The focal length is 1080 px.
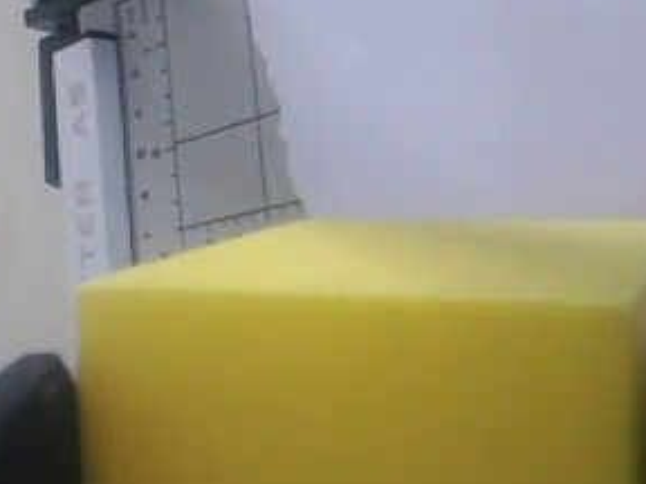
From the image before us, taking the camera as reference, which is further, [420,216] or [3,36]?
[3,36]

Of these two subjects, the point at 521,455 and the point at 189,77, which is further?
the point at 189,77

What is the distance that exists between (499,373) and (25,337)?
302 millimetres

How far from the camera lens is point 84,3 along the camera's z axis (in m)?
0.28

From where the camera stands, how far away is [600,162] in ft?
0.57

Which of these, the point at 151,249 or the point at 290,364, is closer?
the point at 290,364

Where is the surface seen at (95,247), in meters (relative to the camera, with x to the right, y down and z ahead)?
(-0.056, 0.001, 0.267)

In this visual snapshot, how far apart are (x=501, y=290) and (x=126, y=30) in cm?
18.9

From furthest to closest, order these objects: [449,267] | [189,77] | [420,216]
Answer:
1. [189,77]
2. [420,216]
3. [449,267]

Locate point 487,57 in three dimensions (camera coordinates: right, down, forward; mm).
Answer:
(29, -33, 191)

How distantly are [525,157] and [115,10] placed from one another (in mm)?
133

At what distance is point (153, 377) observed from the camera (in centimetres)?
11.4

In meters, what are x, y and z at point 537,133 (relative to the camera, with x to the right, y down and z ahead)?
(0.037, -0.019, 0.183)

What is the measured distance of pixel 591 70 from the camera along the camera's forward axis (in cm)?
17.6

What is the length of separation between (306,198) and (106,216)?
0.07m

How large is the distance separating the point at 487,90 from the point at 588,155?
24mm

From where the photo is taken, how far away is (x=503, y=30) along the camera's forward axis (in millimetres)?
188

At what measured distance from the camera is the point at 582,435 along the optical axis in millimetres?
97

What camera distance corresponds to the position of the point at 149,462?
0.377ft

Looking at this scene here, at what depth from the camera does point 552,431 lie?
0.10 meters

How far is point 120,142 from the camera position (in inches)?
10.66

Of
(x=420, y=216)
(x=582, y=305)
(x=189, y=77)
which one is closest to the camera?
(x=582, y=305)
